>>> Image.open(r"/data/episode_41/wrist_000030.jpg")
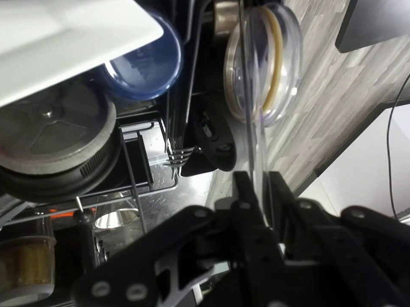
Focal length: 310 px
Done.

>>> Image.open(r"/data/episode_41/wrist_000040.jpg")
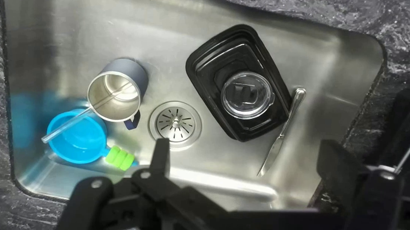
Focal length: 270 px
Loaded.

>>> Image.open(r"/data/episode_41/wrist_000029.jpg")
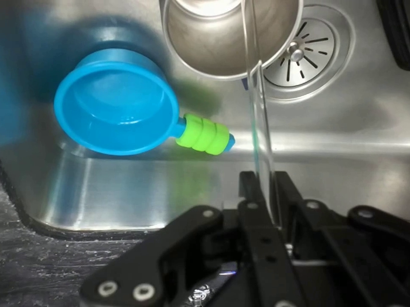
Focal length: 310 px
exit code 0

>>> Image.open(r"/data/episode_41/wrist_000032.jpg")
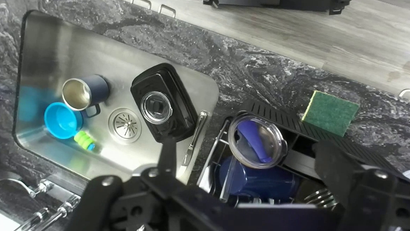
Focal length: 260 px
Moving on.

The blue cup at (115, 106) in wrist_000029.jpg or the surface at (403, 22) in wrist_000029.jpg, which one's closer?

surface at (403, 22) in wrist_000029.jpg

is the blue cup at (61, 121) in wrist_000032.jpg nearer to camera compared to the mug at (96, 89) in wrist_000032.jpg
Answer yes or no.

No

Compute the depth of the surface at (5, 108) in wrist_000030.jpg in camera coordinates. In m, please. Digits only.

0.23

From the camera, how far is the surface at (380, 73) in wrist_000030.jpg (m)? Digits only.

2.59

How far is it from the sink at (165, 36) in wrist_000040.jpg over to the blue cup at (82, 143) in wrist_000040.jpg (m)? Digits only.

0.30

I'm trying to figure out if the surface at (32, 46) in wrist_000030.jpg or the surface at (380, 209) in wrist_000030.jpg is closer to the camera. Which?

surface at (32, 46) in wrist_000030.jpg

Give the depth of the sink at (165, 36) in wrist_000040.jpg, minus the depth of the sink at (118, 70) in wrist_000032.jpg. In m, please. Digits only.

-0.25

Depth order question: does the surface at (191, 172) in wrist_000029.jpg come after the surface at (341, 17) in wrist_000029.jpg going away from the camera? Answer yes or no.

Yes

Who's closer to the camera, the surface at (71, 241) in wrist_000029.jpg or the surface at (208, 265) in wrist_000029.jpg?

surface at (208, 265) in wrist_000029.jpg

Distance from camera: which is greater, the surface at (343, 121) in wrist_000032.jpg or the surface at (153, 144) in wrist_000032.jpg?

surface at (153, 144) in wrist_000032.jpg

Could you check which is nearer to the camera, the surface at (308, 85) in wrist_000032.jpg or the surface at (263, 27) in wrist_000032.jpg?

surface at (308, 85) in wrist_000032.jpg

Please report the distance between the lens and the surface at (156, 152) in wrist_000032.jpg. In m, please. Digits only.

0.80

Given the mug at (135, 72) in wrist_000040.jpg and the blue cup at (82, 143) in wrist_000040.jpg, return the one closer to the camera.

mug

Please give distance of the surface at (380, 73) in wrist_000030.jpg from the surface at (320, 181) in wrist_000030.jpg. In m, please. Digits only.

1.91

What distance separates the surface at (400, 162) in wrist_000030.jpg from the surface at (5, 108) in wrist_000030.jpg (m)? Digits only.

3.46

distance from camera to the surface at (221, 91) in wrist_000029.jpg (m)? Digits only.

0.36

